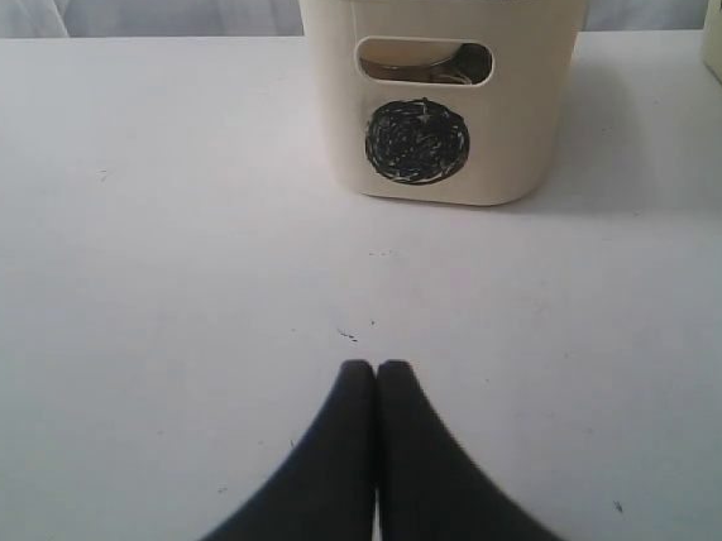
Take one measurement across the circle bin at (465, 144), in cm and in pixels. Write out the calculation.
True span ≈ 14.9 cm
Edge pixels: (316, 85), (563, 85)
Span in the image = 563 − 316 = 247 px
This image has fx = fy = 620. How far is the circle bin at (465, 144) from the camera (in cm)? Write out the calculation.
Distance from the camera = focal length × true span / span in the image = 620 × 14.9 / 247 = 37.4 cm
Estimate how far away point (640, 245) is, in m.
0.39
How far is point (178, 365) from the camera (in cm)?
32.3
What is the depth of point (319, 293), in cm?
36.2
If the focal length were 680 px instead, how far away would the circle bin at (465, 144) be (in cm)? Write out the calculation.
Distance from the camera = focal length × true span / span in the image = 680 × 14.9 / 247 = 41.0 cm
